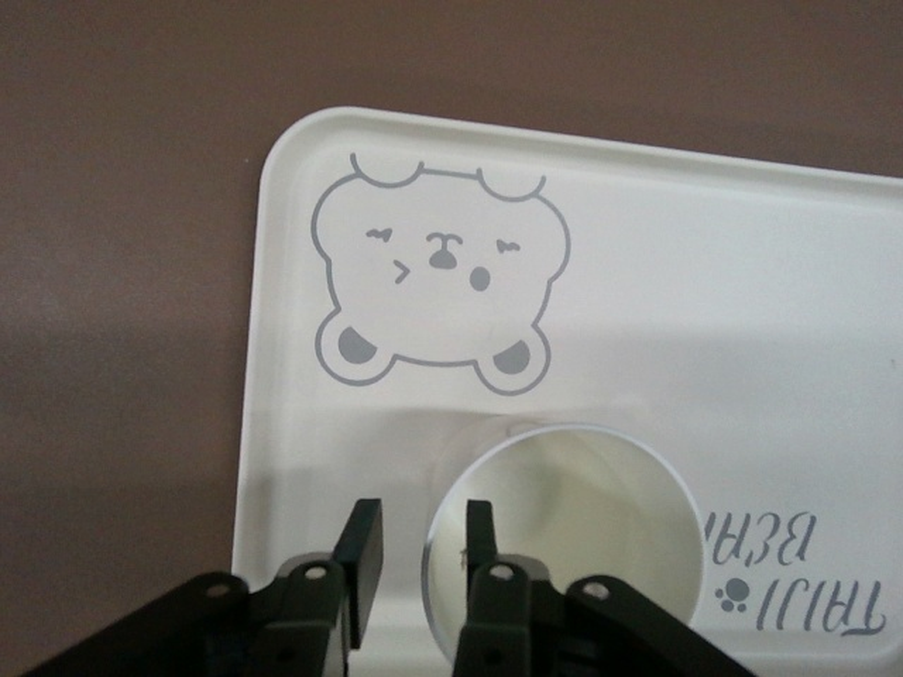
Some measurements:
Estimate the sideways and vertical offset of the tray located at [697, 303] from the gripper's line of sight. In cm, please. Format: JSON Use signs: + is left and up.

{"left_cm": -11.4, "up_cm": 7.3}

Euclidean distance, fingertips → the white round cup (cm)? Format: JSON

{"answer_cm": 7.7}

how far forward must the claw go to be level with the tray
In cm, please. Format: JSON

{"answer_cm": 7.6}

